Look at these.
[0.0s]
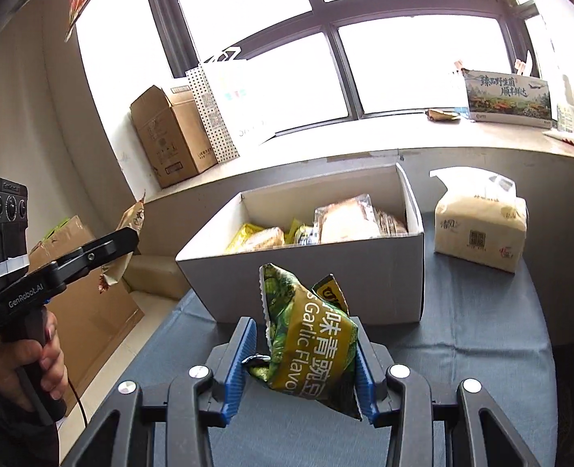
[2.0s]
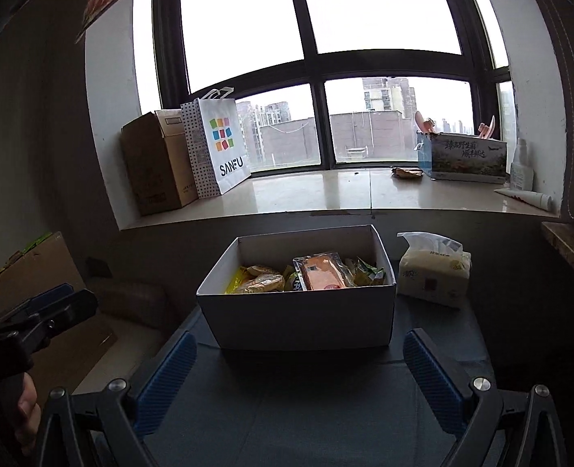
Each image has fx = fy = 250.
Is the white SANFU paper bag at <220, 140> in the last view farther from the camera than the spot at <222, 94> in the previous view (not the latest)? Yes
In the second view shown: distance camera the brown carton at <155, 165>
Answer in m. 0.835 metres
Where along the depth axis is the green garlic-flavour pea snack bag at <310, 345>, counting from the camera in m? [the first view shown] 0.085 metres
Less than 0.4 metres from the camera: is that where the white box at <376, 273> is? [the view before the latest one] Yes
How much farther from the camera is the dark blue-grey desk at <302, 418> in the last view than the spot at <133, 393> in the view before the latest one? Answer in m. 0.198 metres
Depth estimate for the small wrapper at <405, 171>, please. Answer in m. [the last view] 0.735 metres
